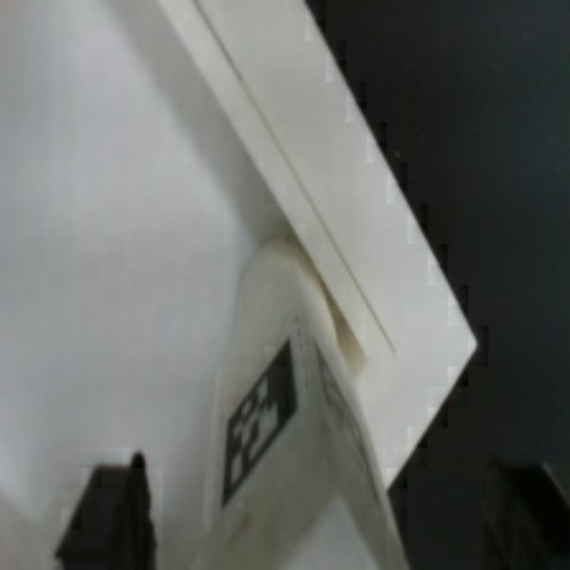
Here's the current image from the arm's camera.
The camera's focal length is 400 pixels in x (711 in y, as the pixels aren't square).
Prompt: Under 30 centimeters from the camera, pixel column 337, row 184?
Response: Yes.

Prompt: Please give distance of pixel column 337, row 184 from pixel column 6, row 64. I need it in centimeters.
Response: 10.8 centimeters.

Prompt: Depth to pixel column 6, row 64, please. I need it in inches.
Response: 5.1 inches.

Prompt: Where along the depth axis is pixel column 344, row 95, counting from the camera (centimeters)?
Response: 11.7 centimeters.

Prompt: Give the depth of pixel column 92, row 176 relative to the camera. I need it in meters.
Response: 0.139 meters.

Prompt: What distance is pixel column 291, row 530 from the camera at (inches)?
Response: 2.5 inches.

